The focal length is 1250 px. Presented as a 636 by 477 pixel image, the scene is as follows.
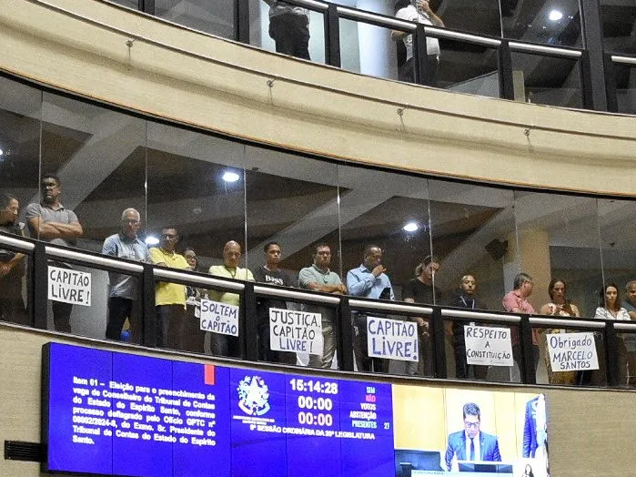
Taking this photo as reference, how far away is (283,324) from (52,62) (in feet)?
10.6

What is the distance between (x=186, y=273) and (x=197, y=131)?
1785 millimetres

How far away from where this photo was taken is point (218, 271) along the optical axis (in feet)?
39.7

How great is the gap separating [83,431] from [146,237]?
8.80ft

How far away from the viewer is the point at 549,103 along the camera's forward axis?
15.1 metres

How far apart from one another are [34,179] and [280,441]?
3.38m

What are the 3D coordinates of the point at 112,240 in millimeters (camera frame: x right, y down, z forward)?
(-1905, 21, 11525)

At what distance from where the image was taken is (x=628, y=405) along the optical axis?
13158 mm

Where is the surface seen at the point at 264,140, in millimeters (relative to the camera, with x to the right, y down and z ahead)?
(-550, -1000, 12768)

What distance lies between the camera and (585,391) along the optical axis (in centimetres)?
1308

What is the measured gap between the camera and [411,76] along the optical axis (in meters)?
14.4

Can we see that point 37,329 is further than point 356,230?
No

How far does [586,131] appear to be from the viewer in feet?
48.2

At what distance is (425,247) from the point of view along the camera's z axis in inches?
563

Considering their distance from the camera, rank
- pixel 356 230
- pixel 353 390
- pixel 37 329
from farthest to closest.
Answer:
pixel 356 230 > pixel 353 390 > pixel 37 329

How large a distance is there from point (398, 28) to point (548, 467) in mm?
5269

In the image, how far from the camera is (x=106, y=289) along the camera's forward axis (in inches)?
425

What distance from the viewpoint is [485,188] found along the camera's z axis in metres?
14.3

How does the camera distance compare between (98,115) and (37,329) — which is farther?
(98,115)

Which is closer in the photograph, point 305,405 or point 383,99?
point 305,405

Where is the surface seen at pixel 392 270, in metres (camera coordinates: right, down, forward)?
(0.83, 0.36, 13.91)

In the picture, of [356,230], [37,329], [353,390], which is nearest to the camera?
[37,329]

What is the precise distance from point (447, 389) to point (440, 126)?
315 centimetres
